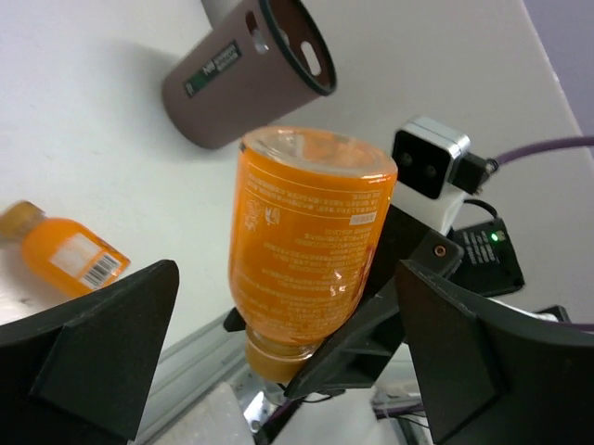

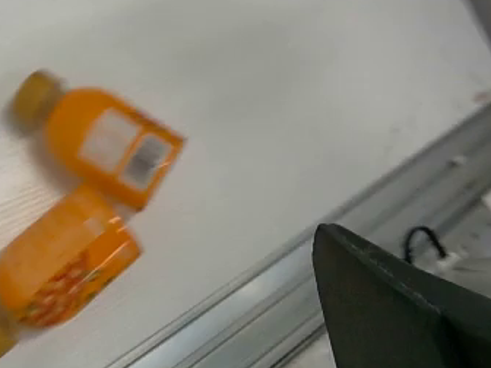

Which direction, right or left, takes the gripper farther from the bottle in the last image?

right

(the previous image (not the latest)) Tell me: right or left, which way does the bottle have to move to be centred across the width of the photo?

right

